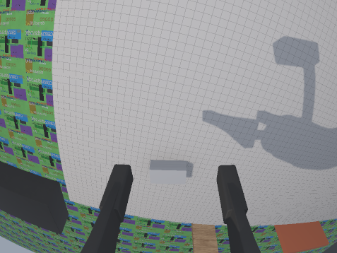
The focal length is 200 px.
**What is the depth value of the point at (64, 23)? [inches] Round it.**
8 inches

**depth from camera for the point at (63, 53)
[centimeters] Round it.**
21 centimeters

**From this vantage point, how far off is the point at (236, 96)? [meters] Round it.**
0.24 meters

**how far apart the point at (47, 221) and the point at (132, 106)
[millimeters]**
2012 millimeters

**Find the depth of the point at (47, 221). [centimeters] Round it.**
157 centimeters

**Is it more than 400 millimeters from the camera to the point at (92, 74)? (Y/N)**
N

